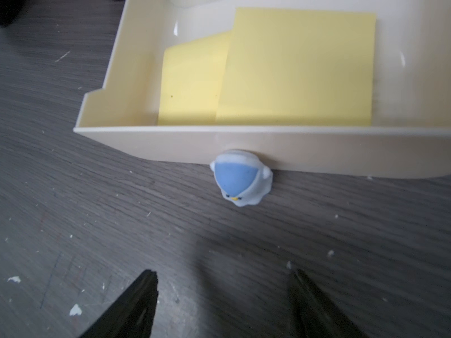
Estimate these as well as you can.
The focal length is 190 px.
Along where the gripper points, the separation between its tips and the bird figurine is one centimetre.
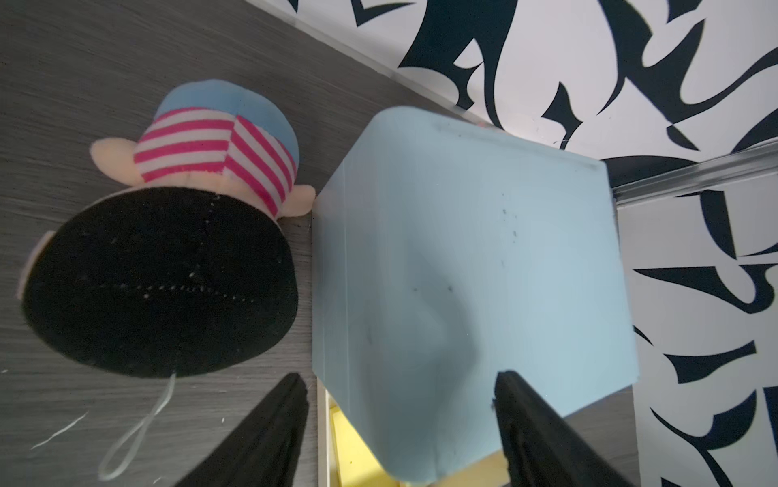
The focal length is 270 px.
Along where the gripper points, the separation between its tips and the plush toy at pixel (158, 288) is three centimetres.
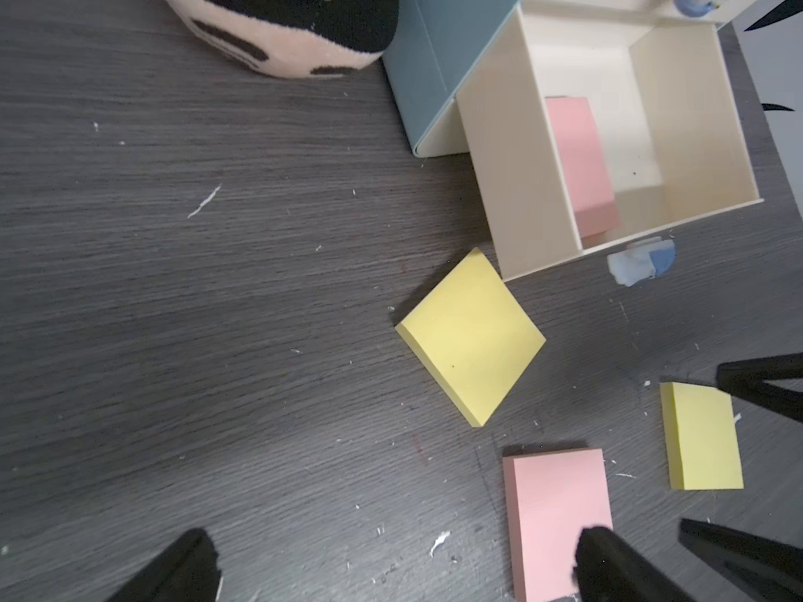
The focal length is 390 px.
Along where the gripper points, the separation between its tips and the drawer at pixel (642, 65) is twenty-six centimetres.
